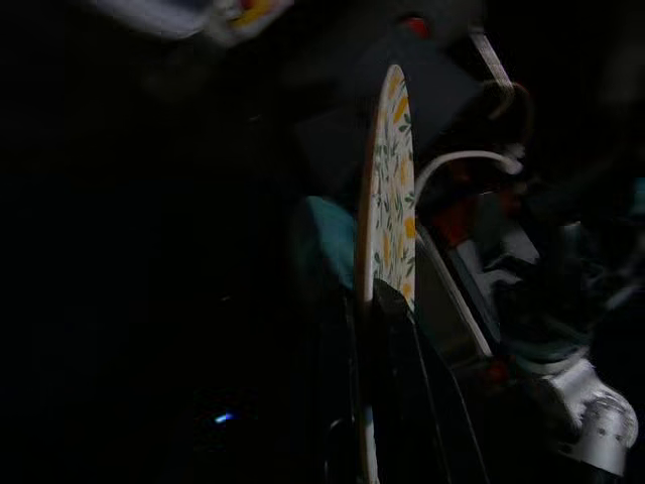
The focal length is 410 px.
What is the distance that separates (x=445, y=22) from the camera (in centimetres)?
48.3

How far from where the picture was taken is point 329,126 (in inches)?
14.28

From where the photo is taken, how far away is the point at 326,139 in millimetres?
364

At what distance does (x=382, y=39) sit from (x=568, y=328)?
29.5 centimetres

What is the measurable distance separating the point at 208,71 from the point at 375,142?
0.296 meters

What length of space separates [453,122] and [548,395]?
24.2 cm

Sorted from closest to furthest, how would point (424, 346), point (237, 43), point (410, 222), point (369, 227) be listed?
point (424, 346) → point (369, 227) → point (410, 222) → point (237, 43)

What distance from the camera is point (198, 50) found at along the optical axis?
355mm

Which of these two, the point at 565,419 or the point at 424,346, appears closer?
the point at 424,346

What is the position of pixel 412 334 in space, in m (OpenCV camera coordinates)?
(0.017, 0.019, 0.080)

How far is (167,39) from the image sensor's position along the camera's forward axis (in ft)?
1.041

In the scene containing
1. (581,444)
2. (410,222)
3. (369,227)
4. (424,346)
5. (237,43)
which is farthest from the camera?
(237,43)

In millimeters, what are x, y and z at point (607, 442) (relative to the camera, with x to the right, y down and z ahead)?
(219, 159, 315)

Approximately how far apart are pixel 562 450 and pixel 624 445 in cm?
4.4

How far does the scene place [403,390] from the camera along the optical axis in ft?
0.226

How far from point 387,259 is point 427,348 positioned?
0.207 feet

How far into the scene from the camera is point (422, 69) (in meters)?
0.369

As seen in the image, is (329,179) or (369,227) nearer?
(369,227)

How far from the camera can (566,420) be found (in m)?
0.331

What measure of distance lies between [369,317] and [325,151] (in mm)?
289

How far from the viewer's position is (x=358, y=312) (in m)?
0.093

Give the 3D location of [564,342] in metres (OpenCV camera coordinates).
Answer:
(0.177, 0.076, 0.299)
